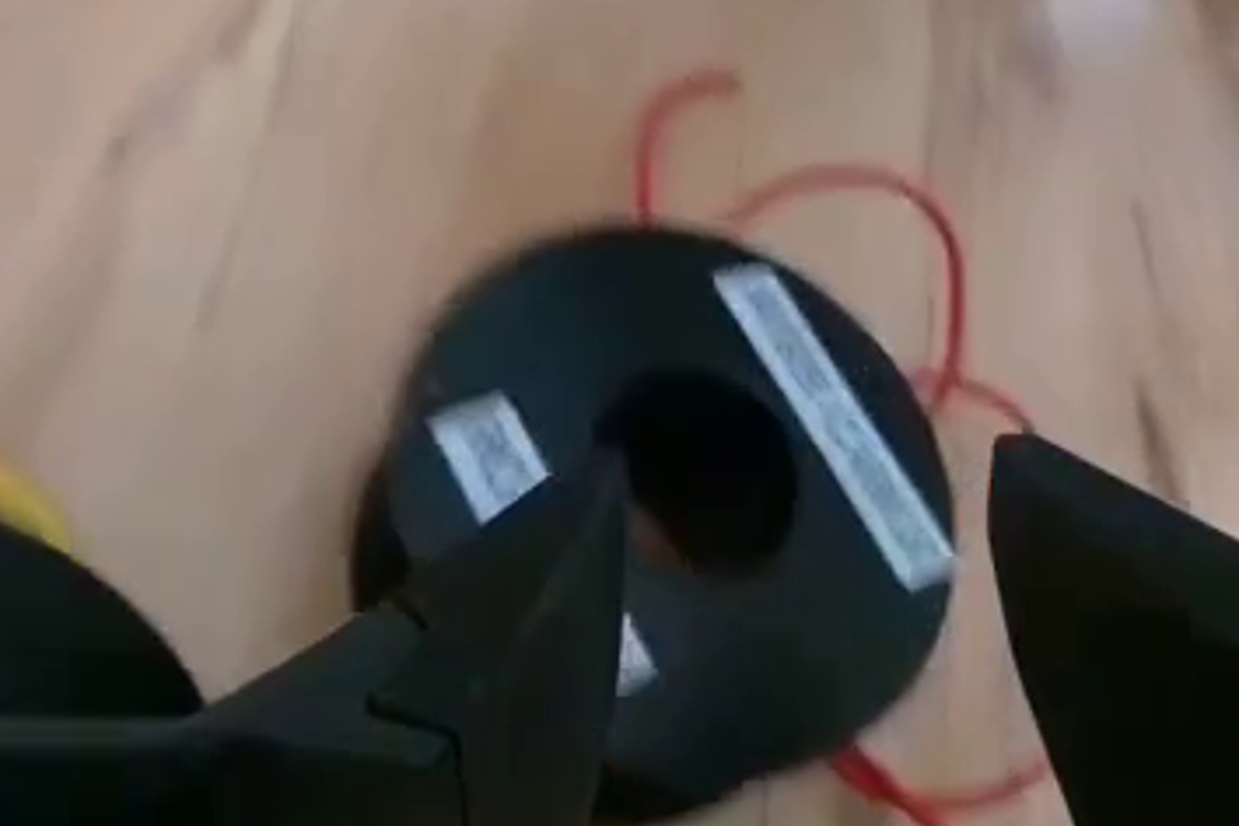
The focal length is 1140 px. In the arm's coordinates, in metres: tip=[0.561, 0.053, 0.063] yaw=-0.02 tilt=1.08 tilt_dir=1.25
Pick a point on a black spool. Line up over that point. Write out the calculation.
Black spool: pixel (687, 484)
Where the gripper would land: (711, 563)
Gap right in the picture: about 0.004 m
Gap up in the picture: about 0.017 m
Picture right, in the arm's axes = (cos(yaw), sin(yaw)) = (cos(-0.02), sin(-0.02)) = (1.000, -0.020)
Picture up, in the arm's axes = (-sin(yaw), cos(yaw)) = (0.020, 1.000)
Move = gap right * picture right + gap up * picture up = 0.004 * (1.000, -0.020) + 0.017 * (0.020, 1.000) = (0.004, 0.017) m
Target = tip + move = (0.561, 0.053) + (0.004, 0.017) = (0.565, 0.070) m
Distance to move = sqrt(0.004^2 + 0.017^2) = 0.017 m
Lined up already (within 0.02 m)? 0.017 < 0.02, so yes
